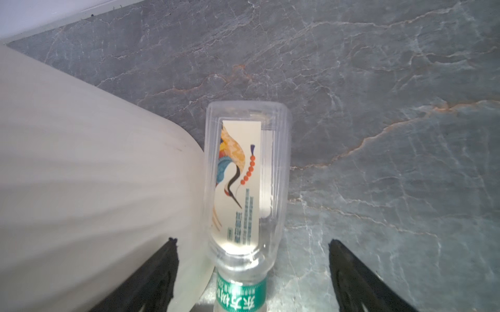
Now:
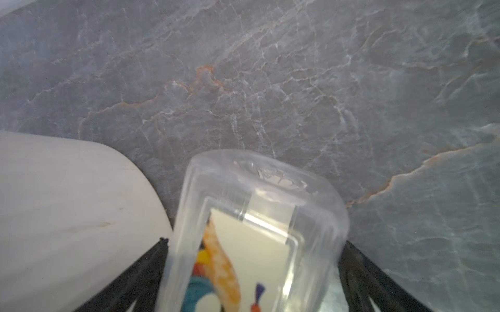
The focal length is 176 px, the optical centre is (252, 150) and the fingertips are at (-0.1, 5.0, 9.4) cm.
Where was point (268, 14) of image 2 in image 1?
[286, 32]
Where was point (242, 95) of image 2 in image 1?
[265, 85]
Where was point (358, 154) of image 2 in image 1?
[342, 124]
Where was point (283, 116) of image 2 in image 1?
[293, 100]
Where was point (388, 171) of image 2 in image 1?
[361, 135]
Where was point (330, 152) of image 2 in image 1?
[324, 123]
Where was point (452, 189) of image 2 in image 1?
[400, 146]
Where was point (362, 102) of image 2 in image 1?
[346, 91]
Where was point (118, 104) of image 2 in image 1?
[170, 89]
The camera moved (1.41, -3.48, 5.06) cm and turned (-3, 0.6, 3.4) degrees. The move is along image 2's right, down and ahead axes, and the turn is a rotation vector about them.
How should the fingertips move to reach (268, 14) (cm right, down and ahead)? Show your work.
In image 1: (286, 32)
Lens distortion: small
Without the rotation = (286, 32) rotated by (3, -0.6, -3.4) degrees = (278, 17)
Disparity in x = 278 − 268 = 10 px
Pixels from centre = 278 − 252 = 26 px
Depth = (focal length × move right − pixels from centre × move ahead) / disparity = (176 × 1.41 − 26 × 5.06) / 10 = (248.16 − 131.56) / 10 = 116.6 / 10 = 11.7 cm
Right of the camera ≈ 1.0 cm
Down from the camera ≈ -8.5 cm
Offset = (right, down, depth) − fingertips = (1.0, -8.5, 11.7) − (-0.1, 5.0, 9.4) = (1.1, -13.5, 2.3) cm
Would closing now pinch that exact spot? no
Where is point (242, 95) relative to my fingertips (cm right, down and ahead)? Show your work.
In image 1: (265, 85)
Lens distortion: small, but non-square pixels can throw off triangulation
Estimated depth ≈ 12.1 cm
Right of the camera ≈ -0.7 cm
Down from the camera ≈ -3.5 cm
Offset = (right, down, depth) − fingertips = (-0.7, -3.5, 12.1) − (-0.1, 5.0, 9.4) = (-0.6, -8.5, 2.7) cm
Would closing now pinch that exact spot? no
